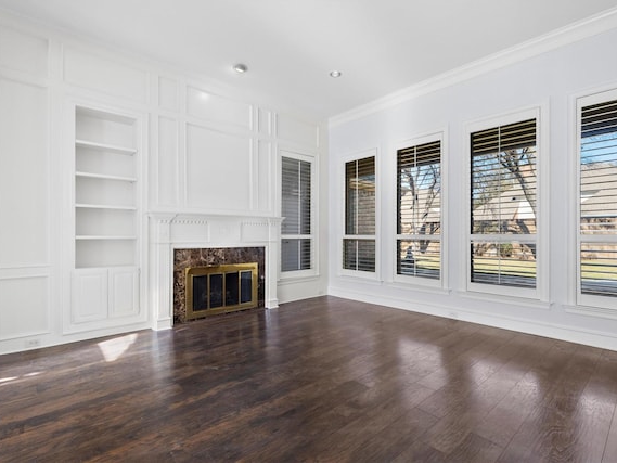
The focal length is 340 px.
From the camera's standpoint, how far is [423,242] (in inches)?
187

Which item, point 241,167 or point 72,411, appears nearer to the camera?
point 72,411

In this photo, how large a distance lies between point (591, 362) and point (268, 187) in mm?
4229

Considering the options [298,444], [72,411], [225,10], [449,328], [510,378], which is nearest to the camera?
[298,444]

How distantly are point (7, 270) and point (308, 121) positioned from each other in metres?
4.41

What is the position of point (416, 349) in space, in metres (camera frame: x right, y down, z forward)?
(1.04, 1.13, 3.26)

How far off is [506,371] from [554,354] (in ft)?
2.46

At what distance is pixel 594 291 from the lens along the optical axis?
328 centimetres

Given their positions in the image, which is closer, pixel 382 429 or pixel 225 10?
pixel 382 429

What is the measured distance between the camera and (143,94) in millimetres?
4055

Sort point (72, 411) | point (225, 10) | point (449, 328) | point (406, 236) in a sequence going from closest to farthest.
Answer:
point (72, 411) < point (225, 10) < point (449, 328) < point (406, 236)

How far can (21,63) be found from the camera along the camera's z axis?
333 centimetres

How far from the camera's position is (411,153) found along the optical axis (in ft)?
16.1

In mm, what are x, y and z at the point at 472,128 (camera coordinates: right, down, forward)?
(2018, -1269, 4194)

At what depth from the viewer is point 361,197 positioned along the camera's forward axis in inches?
222

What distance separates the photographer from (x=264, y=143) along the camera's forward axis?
5.20 metres

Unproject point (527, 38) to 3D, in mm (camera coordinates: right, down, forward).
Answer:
(2310, -2034, 3579)

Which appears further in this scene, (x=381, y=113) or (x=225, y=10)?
(x=381, y=113)

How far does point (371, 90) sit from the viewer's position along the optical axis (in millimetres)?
4937

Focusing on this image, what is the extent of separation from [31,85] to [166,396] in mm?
3224

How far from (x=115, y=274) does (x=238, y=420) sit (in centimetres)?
253

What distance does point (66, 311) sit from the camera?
353 centimetres

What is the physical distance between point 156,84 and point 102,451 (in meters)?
3.81
